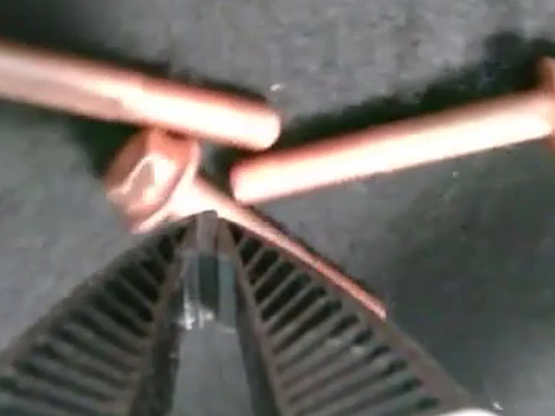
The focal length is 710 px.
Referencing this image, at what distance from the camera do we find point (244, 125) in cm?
14.3

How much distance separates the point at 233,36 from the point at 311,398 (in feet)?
0.243

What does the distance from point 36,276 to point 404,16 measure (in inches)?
3.84

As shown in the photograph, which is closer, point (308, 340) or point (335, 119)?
point (308, 340)

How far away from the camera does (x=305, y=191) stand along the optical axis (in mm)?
157

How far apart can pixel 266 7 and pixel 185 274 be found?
0.177ft

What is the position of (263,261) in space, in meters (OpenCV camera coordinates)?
(-0.002, 0.009, 0.118)

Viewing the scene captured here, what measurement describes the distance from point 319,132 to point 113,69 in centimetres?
4.4

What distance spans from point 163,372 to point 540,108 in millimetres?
90

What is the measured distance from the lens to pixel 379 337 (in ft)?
0.333

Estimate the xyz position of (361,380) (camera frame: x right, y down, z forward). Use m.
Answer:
(0.011, 0.022, 0.094)

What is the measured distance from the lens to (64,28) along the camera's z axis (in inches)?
5.33

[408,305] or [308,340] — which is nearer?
[308,340]

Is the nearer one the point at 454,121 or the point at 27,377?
the point at 27,377

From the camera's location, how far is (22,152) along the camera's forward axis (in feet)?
0.481

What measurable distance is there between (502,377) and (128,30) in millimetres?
132

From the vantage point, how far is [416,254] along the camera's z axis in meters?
0.170

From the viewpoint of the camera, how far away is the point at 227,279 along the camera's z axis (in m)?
0.118

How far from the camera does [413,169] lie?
0.517 feet

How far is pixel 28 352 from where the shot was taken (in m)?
0.096

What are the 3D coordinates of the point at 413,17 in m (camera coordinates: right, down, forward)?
(0.027, -0.037, 0.136)
